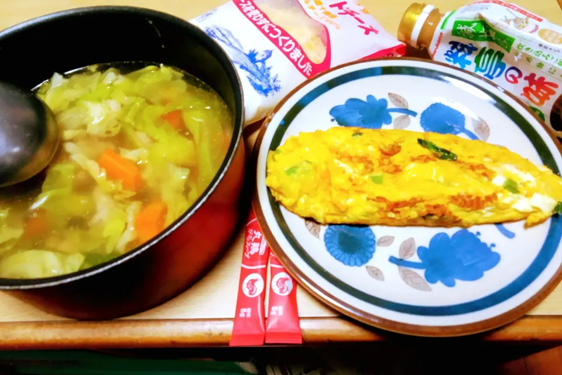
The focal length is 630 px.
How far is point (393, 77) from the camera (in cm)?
52.0
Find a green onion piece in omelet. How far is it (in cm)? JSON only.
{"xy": [437, 150], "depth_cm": 47.5}
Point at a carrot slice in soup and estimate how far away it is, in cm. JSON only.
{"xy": [120, 170], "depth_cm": 44.0}
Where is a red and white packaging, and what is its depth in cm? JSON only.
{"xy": [252, 289], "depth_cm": 42.5}
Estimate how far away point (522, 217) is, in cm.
45.4
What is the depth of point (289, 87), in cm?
51.6
